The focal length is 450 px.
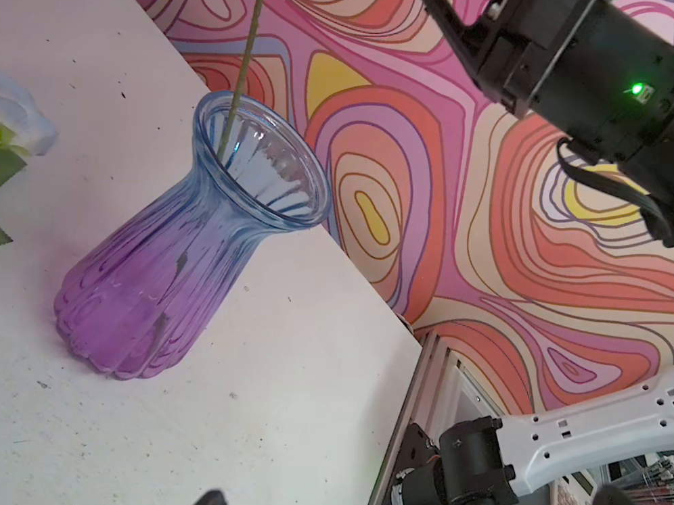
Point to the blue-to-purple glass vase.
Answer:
[173,255]

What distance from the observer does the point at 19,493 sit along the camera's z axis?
32.1 cm

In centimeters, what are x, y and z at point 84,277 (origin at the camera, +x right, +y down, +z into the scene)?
(-18.1, 1.8, 36.6)

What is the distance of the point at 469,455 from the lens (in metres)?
0.436

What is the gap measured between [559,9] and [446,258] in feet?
1.831

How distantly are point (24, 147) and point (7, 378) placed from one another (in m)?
0.169

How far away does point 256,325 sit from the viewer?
523mm

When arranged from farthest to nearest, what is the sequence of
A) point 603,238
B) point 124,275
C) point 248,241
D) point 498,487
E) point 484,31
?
1. point 603,238
2. point 498,487
3. point 124,275
4. point 248,241
5. point 484,31

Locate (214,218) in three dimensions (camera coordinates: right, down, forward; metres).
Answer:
(-0.074, -0.020, 0.299)

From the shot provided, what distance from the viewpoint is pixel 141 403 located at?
0.399m

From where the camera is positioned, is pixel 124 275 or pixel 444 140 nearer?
pixel 124 275

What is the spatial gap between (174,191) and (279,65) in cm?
45.9

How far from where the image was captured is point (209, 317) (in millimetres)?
377

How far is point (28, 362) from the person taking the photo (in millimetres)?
365

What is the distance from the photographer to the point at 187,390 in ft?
1.414

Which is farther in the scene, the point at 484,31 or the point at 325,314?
the point at 325,314

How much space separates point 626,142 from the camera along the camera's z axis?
0.199m

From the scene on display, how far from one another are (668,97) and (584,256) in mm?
503
